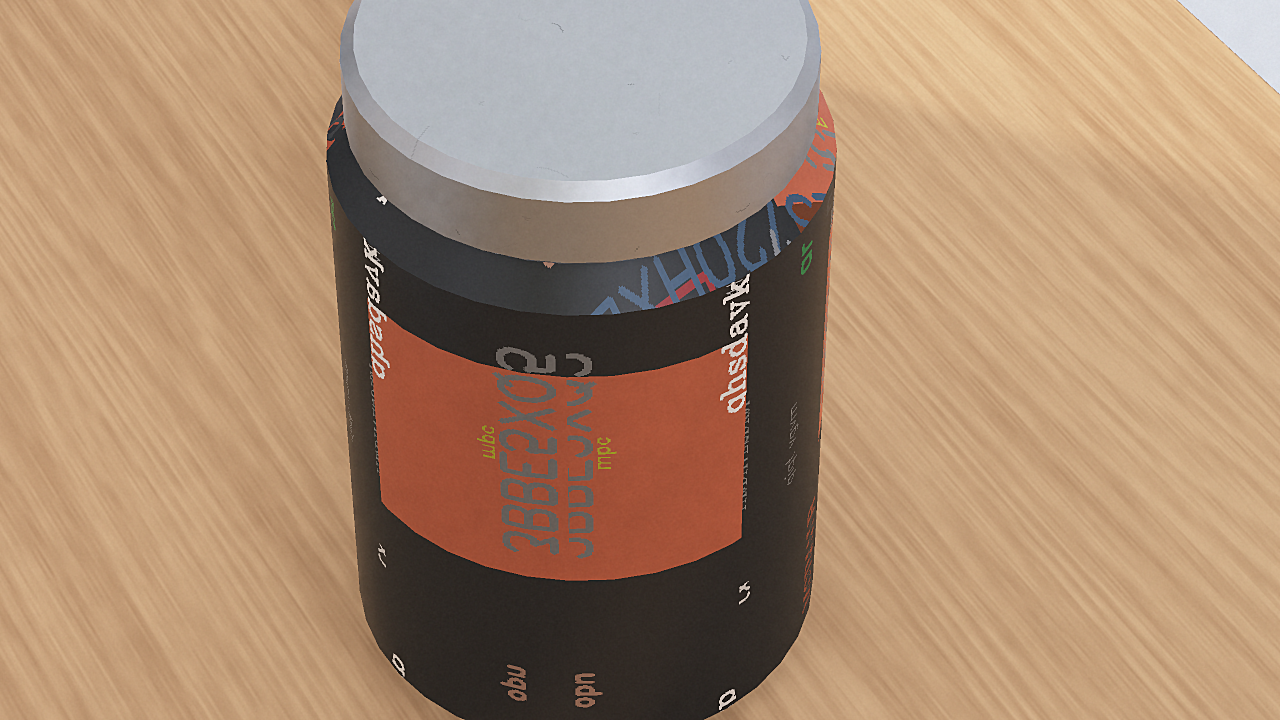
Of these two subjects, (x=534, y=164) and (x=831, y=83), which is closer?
(x=534, y=164)

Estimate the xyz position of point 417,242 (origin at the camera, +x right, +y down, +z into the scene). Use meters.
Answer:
(-0.031, -0.016, 0.482)

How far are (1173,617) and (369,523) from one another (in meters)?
0.133

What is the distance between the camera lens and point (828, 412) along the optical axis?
60.1cm

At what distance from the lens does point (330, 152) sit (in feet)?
1.639

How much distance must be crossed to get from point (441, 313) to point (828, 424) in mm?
131

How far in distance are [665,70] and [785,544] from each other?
0.087 meters

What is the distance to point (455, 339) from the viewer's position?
486 millimetres

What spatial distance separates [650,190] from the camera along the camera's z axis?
18.38 inches

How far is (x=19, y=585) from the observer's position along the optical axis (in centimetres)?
57.2

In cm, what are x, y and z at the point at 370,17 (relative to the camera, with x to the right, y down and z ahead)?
(-3.8, -4.8, 49.1)

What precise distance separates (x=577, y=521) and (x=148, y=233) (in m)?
0.159

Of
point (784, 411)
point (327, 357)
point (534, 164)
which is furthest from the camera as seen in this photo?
point (327, 357)

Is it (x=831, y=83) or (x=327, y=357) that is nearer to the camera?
(x=327, y=357)

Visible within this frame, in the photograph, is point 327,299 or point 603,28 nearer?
point 603,28

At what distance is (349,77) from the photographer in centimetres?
48.3

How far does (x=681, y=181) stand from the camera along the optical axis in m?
0.468

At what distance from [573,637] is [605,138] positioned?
8.7 centimetres

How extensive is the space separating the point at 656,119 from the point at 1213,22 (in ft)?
4.710

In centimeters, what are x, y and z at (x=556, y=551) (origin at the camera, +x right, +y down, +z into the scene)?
(-1.2, 2.8, 51.0)

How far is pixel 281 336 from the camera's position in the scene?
61.4cm

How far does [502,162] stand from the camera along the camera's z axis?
469 millimetres

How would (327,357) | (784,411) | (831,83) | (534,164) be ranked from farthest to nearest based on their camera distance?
(831,83)
(327,357)
(784,411)
(534,164)
